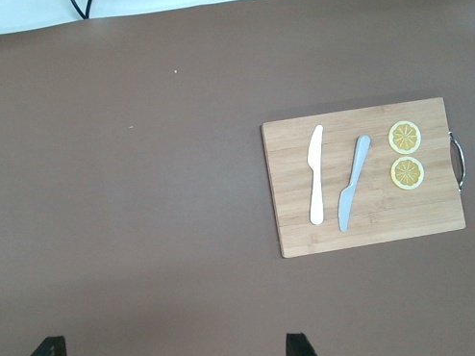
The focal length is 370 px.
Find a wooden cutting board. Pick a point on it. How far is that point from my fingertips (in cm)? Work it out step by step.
Where the fingertips would meet: pixel (176, 341), depth ≈ 16.4 cm
Wooden cutting board: pixel (387, 213), depth ≈ 64.9 cm
Ahead = object depth − fingertip depth = 64.9 − 16.4 = 48.5 cm
Right of the fingertips ≈ 33.8 cm
Down from the fingertips ≈ -4.6 cm
Straight-line distance = √(ahead² + right² + down²) = √(48.5² + 33.8² + (-4.6)²) = 59.3 cm
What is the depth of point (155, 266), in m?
0.647
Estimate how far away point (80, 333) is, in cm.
64.0
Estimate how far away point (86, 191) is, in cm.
65.0
